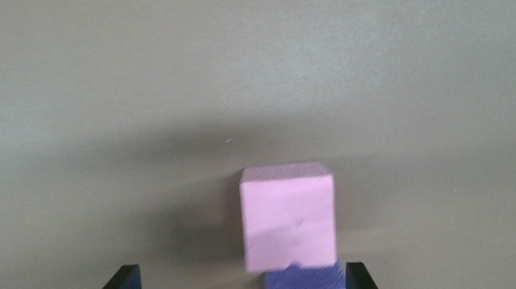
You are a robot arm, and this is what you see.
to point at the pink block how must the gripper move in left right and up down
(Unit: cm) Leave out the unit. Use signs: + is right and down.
2.5, -1.6
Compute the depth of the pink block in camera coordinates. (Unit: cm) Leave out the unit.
22.4
